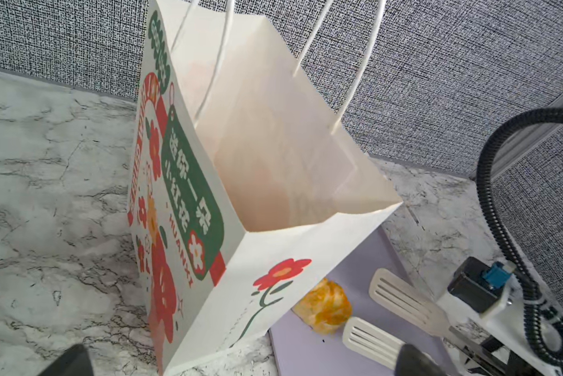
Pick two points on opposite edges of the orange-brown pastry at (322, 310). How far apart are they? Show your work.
True span ≈ 5.9 cm
Endpoints: (308, 325), (343, 290)
Span in pixels = √((343 - 308)² + (325 - 290)²) = 49 px
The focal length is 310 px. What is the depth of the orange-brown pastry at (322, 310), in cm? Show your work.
Distance = focal length × true span / span in pixels = 310 × 5.9 / 49 = 37.3 cm
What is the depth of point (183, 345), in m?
0.234
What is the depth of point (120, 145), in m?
0.481
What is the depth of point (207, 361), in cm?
33.0
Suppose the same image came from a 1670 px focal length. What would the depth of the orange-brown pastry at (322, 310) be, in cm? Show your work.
Distance = focal length × true span / span in pixels = 1670 × 5.9 / 49 = 201.1 cm
